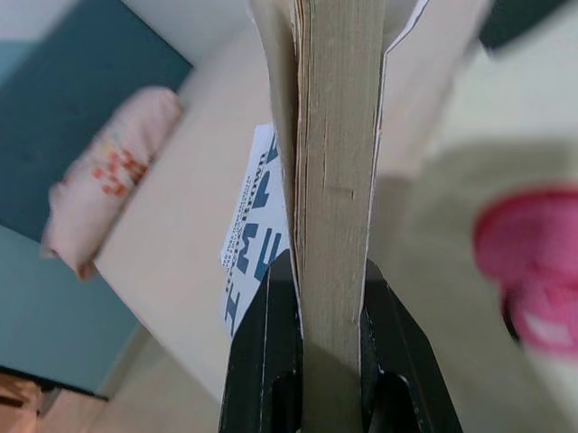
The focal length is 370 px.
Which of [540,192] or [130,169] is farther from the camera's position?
[130,169]

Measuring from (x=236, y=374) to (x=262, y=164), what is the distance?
16.5 centimetres

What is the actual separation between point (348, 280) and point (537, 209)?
143mm

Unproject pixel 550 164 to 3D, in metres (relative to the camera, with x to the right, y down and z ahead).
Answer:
(0.128, -0.023, 0.180)

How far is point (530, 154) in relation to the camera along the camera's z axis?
19.1 cm

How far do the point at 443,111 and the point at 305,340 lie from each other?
0.976 ft

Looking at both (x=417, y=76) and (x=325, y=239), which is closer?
(x=325, y=239)

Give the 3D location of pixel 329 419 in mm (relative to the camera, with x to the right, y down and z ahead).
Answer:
(7, 39, 69)

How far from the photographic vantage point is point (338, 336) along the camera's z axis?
0.068m

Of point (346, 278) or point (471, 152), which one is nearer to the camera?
point (346, 278)

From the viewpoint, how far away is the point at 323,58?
63 mm

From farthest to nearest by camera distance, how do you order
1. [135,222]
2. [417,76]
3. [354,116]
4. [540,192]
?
[135,222] → [417,76] → [540,192] → [354,116]

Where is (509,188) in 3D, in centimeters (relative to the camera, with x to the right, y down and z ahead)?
(11.5, -1.2, 19.1)

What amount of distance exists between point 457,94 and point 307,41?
245 millimetres

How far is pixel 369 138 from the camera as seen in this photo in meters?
0.065

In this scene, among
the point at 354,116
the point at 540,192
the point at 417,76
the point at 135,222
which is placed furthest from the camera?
the point at 135,222

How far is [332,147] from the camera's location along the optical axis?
0.066m

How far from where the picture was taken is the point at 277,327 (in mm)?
71

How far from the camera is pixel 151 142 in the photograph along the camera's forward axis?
1.068m

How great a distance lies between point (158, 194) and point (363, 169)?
2.835 feet

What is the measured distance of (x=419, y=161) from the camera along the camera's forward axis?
0.966 feet

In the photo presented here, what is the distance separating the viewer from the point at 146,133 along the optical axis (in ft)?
3.505

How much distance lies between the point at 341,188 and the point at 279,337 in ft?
0.100
